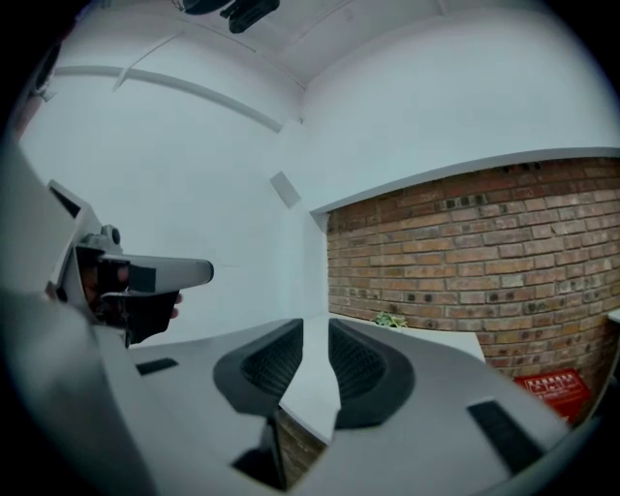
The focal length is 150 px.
Q: Point (238, 308) or point (414, 166), which one's closer?
A: point (414, 166)
Q: From where the camera sits, does point (303, 218) lie nearer than point (439, 185)? (Y/N)
A: N
Q: Am I right that point (249, 221) is closer to the camera than point (310, 142), or not? (Y/N)
A: Y
